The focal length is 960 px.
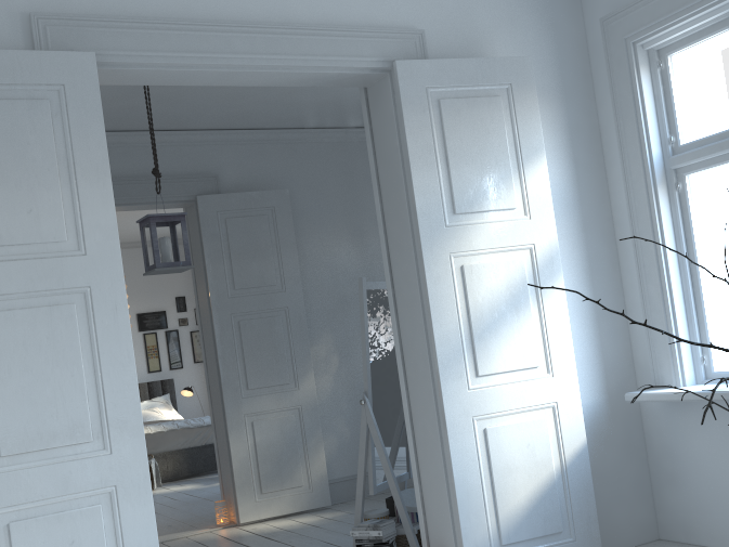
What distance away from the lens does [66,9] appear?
3.67m

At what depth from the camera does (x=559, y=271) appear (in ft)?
14.2

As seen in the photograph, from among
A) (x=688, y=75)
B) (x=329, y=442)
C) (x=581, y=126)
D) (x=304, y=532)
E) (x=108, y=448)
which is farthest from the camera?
(x=329, y=442)

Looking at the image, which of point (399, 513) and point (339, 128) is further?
point (339, 128)

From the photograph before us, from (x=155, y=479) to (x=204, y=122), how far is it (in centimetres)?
425

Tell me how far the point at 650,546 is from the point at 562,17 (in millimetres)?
2604

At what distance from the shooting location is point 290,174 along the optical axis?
24.0 feet

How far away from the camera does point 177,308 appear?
12497 millimetres

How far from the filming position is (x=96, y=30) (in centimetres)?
369

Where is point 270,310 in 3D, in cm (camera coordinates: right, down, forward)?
(-68, 27, 695)

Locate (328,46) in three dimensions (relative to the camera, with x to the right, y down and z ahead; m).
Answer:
(-0.15, -0.96, 4.11)

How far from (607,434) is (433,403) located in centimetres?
96

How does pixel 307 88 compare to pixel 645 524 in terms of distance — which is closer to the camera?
pixel 645 524

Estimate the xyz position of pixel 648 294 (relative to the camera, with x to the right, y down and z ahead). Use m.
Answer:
(1.33, 0.10, 4.44)

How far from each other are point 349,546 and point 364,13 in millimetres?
2999

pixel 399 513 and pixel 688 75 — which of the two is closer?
pixel 688 75

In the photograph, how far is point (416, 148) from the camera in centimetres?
419

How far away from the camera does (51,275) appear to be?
3.45 meters

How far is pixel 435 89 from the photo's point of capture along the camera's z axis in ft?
13.9

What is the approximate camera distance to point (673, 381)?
434cm

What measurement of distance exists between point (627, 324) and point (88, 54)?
2.75 meters

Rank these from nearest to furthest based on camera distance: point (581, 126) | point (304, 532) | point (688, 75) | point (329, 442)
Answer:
point (688, 75)
point (581, 126)
point (304, 532)
point (329, 442)

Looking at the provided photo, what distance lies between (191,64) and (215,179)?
3.18m
